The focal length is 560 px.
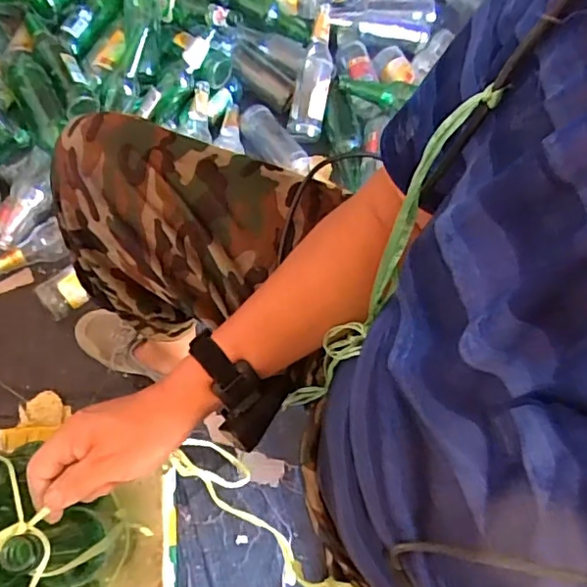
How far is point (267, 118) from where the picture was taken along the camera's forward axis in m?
1.132

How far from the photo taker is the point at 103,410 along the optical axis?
1.391 ft

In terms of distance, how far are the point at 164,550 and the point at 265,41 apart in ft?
3.444

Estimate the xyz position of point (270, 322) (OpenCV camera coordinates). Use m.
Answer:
(-0.020, 0.024, 0.448)

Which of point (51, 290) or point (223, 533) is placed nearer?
point (223, 533)

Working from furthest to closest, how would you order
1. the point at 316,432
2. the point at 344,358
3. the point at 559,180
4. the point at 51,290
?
the point at 51,290 → the point at 316,432 → the point at 344,358 → the point at 559,180

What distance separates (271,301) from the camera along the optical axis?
1.484ft

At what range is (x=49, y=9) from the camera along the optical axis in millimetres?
1078

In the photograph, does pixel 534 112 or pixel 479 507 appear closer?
pixel 534 112

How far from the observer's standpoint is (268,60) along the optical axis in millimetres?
1276

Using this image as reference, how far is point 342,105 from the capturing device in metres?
1.207

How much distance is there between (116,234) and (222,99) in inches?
30.21

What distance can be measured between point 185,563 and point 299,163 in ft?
2.482

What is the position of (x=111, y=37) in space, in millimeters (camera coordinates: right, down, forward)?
(-373, -517, 1130)

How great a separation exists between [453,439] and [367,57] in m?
1.175

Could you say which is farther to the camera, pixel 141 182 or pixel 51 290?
pixel 51 290

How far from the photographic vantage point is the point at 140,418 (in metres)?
0.409

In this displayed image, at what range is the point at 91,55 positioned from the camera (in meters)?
1.100

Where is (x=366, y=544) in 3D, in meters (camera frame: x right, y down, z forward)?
(0.050, 0.180, 0.397)

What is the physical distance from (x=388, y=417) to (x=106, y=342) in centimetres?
69.6

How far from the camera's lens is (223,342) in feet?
1.440

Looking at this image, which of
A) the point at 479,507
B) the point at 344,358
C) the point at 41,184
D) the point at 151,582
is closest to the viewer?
the point at 479,507

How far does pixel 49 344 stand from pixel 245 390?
24.87 inches
